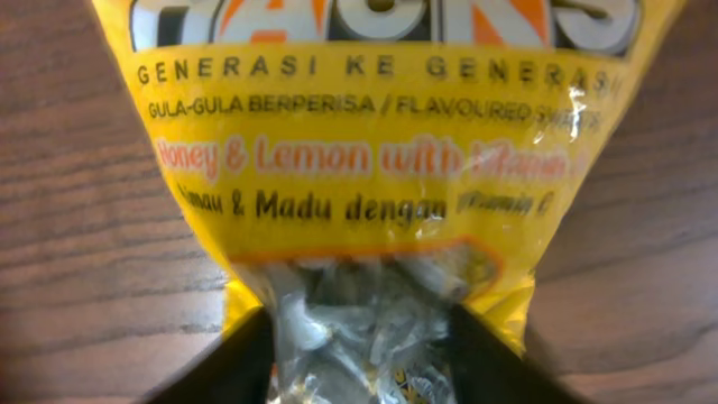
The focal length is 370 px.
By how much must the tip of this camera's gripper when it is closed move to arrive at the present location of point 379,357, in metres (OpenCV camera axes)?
(0.006, 0.001, -0.013)

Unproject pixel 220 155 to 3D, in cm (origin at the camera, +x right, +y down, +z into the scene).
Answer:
(-2.5, -0.8, 6.7)

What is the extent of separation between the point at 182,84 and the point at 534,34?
64 mm

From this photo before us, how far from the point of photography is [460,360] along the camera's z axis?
74mm

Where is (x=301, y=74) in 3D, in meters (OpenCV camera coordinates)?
(-0.009, -0.022, 0.063)

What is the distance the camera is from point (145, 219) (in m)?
0.111

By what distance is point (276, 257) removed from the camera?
0.248 ft

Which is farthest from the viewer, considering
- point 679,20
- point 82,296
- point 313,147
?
point 82,296

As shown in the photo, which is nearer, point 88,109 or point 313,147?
point 313,147

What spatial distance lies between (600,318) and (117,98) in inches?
6.27

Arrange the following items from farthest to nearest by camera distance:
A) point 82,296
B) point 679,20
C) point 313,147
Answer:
point 82,296
point 679,20
point 313,147

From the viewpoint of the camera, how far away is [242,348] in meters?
0.073

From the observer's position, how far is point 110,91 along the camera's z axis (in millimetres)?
102

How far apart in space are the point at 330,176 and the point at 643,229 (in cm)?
9.8

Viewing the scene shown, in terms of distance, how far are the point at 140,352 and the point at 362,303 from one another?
0.302 feet

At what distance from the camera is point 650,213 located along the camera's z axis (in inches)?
4.11

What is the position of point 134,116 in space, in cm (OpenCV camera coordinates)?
(-6.4, -2.4, 10.4)

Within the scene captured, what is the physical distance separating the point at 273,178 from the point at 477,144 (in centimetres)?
3.9

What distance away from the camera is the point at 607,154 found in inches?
3.97

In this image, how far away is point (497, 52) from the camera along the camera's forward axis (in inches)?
2.49

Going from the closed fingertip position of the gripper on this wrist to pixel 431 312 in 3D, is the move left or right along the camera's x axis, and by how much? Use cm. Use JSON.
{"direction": "right", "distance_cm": 1.7}

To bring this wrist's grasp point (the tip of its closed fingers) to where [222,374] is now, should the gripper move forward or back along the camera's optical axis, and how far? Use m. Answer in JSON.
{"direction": "back", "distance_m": 0.031}

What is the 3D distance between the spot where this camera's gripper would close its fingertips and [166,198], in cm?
6.9

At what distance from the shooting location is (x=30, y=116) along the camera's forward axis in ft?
0.344

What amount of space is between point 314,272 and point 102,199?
0.255 feet

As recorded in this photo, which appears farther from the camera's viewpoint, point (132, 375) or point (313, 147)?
point (132, 375)

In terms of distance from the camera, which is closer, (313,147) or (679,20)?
(313,147)
